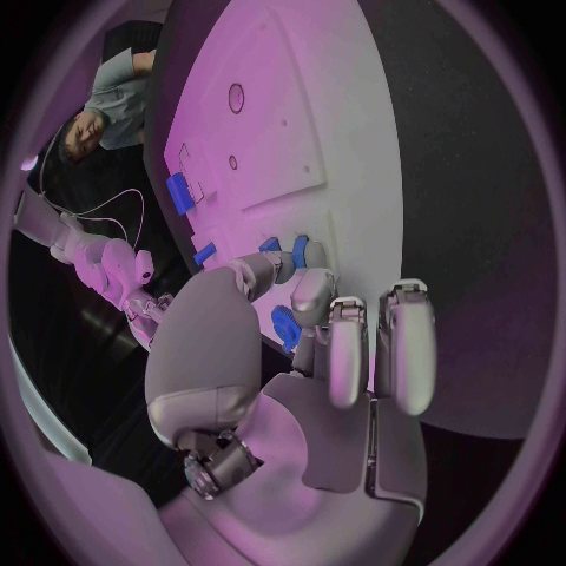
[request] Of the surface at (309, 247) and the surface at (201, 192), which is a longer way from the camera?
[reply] The surface at (201, 192).
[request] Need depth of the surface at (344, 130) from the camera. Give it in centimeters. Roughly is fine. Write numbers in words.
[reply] Eight centimetres.
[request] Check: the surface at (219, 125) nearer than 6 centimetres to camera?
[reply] No.
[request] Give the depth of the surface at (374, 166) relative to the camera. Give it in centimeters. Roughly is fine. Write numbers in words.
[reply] Eight centimetres.
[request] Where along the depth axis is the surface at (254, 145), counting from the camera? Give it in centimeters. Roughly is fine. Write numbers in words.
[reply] Twelve centimetres.
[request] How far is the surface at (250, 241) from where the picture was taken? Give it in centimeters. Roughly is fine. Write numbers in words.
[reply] Nineteen centimetres.
